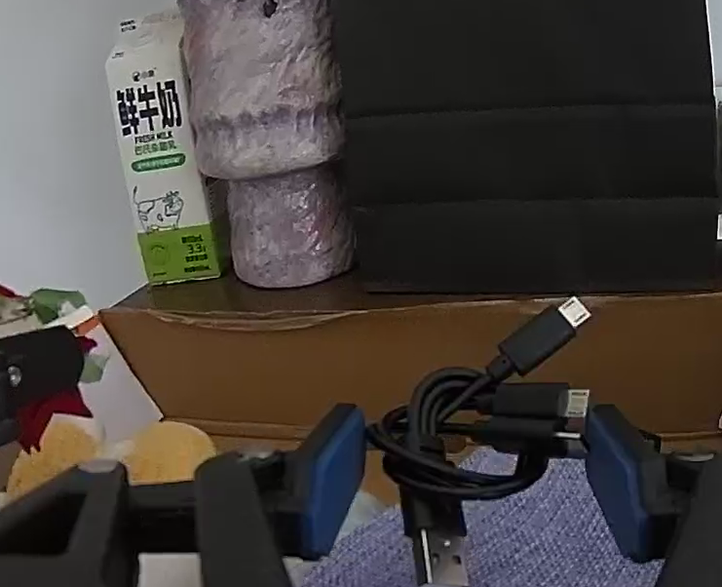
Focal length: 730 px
Query: Which is closer to the camera if you compare point (450, 205) and point (636, 91)? Tell me briefly.
Result: Point (636, 91) is nearer.
Query: Range to point (69, 212)? Tell me briefly.
Result: Roughly 79 cm.
Query: If you stretched a string from point (133, 72) straight to point (450, 205), how long would it be? Tell me briefly.
Result: Somewhere around 30 cm.
Query: Depth order question: does point (553, 133) come after point (133, 72) going away from the camera?
Result: nope
